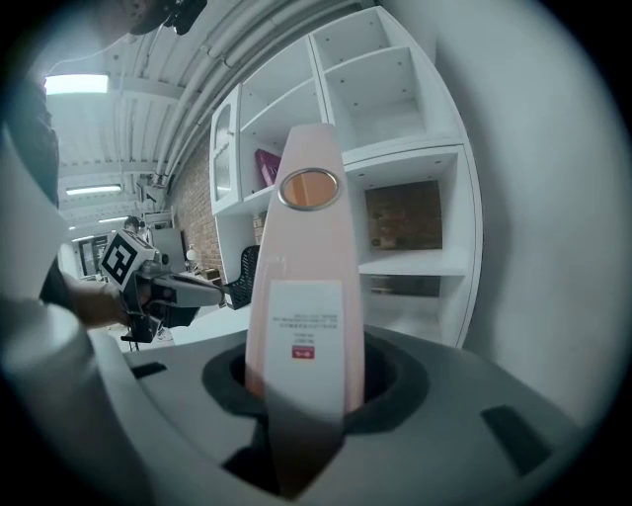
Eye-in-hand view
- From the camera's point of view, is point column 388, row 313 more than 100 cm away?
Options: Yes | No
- No
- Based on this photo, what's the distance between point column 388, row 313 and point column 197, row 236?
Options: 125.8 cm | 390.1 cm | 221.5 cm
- 221.5 cm
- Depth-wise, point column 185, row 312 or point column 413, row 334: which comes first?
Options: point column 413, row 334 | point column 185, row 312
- point column 185, row 312
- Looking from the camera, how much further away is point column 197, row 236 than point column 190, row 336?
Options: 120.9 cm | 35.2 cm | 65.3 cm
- 120.9 cm
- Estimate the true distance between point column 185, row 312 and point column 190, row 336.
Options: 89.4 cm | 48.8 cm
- 48.8 cm
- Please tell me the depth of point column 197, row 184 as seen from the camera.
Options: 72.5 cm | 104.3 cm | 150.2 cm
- 150.2 cm
